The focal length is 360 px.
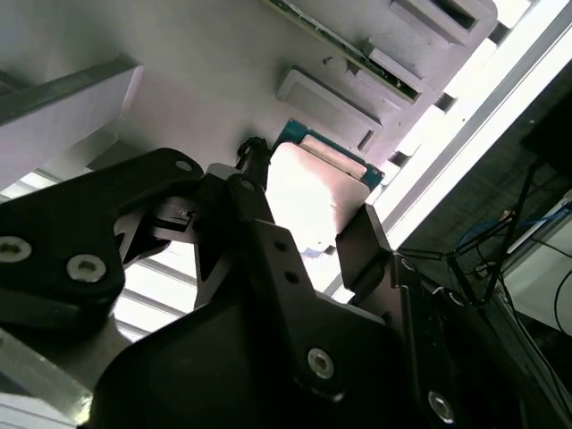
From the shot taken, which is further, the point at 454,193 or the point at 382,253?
the point at 454,193

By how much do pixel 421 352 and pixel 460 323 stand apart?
0.03m

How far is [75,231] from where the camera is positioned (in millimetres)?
70

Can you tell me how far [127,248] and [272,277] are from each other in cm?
4.1

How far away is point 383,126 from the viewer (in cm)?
19.7

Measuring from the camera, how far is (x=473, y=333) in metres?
0.10

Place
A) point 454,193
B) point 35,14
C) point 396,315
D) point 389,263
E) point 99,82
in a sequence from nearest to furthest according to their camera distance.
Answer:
point 396,315, point 389,263, point 99,82, point 35,14, point 454,193

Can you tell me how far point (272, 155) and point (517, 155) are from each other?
1198 mm

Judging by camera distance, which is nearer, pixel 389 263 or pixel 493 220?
pixel 389 263

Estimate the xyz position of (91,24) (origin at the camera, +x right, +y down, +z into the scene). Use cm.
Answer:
(-9.8, -9.5, 17.7)

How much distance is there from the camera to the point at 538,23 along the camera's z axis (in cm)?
17.4

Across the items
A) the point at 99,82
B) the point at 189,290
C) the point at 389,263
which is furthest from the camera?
the point at 189,290

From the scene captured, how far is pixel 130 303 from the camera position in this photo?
29.0cm

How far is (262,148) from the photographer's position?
13.9 centimetres

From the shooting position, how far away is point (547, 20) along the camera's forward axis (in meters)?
0.17

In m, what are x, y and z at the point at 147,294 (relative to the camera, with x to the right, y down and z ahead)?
(-0.111, 0.067, 0.284)

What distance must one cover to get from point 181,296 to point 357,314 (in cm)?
22.5

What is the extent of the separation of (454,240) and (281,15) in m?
1.26

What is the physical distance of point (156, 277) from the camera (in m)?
0.27

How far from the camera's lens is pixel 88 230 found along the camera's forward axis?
0.236 ft

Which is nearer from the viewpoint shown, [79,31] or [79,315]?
[79,315]

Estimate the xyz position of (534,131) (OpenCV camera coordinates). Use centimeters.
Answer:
(73.6, -23.5, 103.1)

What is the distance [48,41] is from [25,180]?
0.10 m
